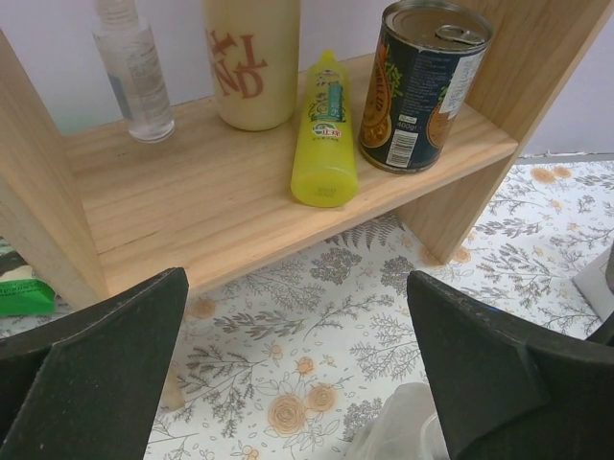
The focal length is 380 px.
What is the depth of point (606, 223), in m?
0.582
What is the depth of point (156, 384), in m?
0.121
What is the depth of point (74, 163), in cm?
31.0
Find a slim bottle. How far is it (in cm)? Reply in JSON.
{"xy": [122, 34], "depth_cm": 25.9}
